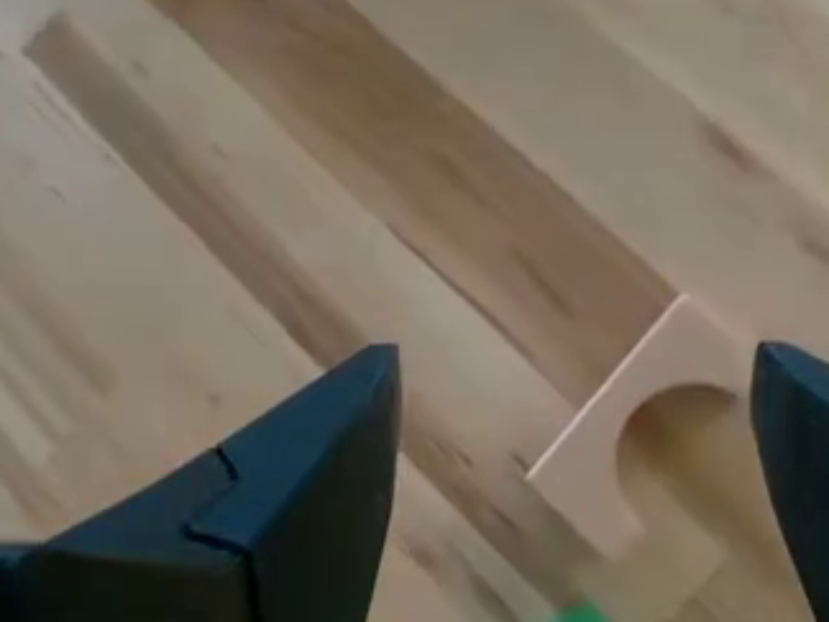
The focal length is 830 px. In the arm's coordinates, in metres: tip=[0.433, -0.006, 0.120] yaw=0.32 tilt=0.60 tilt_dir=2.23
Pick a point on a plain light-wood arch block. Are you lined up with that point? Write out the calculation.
Plain light-wood arch block: at (686, 351)
Where the gripper would land if lowered straight down: (644, 390)
Offset right in the image ~ 0.011 m
Offset up in the image ~ 0.010 m
Image right, in the arm's axes = (cos(yaw), sin(yaw)) = (cos(0.32), sin(0.32)) = (0.949, 0.315)
Image up, in the arm's axes = (-sin(yaw), cos(yaw)) = (-0.315, 0.949)
Move = offset right * image right + offset up * image up = 0.011 * (0.949, 0.315) + 0.010 * (-0.315, 0.949) = (0.007, 0.013) m
Goal = tip + move = (0.433, -0.006) + (0.007, 0.013) = (0.440, 0.007) m
Length of the move = sqrt(0.007**2 + 0.013**2) = 0.015 m
Lined up (within 0.02 m)? 0.015 < 0.02, so yes
